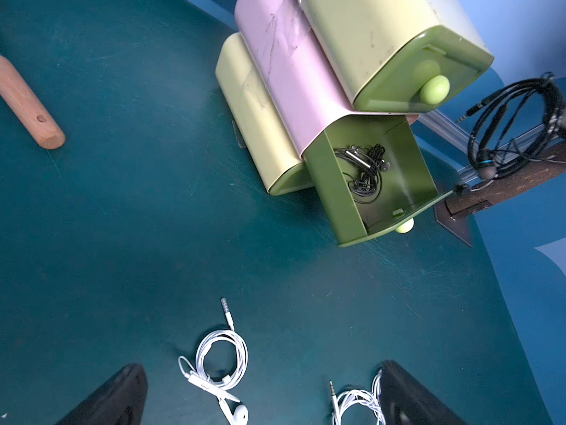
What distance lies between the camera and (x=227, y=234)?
276 mm

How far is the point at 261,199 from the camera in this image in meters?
0.323

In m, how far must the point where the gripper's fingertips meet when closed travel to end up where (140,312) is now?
0.167

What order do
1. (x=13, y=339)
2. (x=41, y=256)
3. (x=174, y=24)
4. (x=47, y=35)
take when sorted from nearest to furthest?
1. (x=13, y=339)
2. (x=41, y=256)
3. (x=47, y=35)
4. (x=174, y=24)

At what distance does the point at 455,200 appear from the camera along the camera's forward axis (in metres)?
0.616

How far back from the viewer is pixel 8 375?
0.146 meters

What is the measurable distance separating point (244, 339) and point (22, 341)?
17.9cm

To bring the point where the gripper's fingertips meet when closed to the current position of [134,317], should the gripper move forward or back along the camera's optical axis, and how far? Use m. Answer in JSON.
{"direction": "forward", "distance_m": 0.106}

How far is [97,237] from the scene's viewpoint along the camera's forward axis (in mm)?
206

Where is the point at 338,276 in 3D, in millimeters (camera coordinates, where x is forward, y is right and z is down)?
(341, 77, 86)

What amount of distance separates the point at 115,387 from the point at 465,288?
0.622 m

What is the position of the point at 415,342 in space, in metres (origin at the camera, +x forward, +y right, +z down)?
(0.374, 0.202, 0.188)

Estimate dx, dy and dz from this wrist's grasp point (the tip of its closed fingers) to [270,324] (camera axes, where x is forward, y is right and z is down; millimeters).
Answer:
(169, -8, 64)

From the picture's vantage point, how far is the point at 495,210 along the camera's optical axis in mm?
707

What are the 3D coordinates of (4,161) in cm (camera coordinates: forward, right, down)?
(19.1, -24.6, -4.2)

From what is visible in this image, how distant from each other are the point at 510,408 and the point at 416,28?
599mm

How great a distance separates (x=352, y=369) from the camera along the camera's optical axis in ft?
0.971

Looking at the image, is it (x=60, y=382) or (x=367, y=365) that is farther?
(x=367, y=365)

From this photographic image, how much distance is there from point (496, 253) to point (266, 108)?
719 millimetres

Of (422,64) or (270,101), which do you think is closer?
(422,64)

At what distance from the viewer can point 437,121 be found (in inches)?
23.26

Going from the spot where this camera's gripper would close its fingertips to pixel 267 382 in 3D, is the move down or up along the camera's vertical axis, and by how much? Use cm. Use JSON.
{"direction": "down", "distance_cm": 10.9}

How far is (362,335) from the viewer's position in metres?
0.324

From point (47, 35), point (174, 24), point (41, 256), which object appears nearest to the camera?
point (41, 256)

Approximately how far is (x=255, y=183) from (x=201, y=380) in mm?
220

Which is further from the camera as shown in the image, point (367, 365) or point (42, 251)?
point (367, 365)

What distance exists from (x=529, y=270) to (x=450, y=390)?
0.434 m
